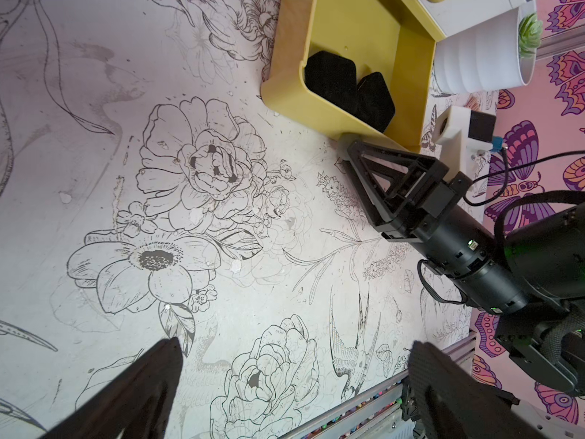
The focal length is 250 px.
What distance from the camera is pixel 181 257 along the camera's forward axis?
20.2 centimetres

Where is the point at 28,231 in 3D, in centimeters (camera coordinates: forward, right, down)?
(15.0, -15.8, 0.7)

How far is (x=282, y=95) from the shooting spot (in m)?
0.21

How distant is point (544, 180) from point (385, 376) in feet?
2.06

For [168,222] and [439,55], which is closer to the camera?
[168,222]

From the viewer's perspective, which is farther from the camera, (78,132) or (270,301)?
(270,301)

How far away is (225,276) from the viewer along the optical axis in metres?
0.23

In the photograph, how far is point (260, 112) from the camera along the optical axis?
0.23m

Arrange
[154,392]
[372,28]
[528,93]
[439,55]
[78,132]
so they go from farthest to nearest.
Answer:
[528,93], [439,55], [372,28], [78,132], [154,392]

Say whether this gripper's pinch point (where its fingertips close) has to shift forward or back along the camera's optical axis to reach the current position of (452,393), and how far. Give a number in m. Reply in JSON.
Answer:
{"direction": "back", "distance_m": 0.022}

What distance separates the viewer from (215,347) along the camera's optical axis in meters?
0.23

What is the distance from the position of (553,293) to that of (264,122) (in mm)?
259

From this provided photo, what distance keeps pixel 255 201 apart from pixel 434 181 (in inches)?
6.37

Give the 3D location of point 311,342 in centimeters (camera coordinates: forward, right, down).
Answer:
(29.6, 2.3, 13.8)

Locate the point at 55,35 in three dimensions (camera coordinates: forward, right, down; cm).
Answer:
(14.8, -14.2, -10.4)

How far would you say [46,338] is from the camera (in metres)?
0.16

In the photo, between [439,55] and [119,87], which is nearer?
[119,87]

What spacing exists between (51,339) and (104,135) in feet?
0.42

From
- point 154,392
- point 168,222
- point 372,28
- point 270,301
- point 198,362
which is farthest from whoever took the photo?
point 372,28

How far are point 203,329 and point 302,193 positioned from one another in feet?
0.51

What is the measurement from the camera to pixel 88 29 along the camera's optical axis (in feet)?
0.51

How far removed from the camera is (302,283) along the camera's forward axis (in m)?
0.28

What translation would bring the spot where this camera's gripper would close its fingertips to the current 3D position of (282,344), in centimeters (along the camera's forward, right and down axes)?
(17.5, -1.2, 7.8)

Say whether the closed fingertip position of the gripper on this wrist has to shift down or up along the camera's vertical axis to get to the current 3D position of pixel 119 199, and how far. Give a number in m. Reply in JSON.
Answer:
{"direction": "up", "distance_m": 0.062}

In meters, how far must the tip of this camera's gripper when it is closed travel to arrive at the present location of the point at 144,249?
0.15

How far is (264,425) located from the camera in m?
0.27

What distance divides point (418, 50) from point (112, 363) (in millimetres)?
430
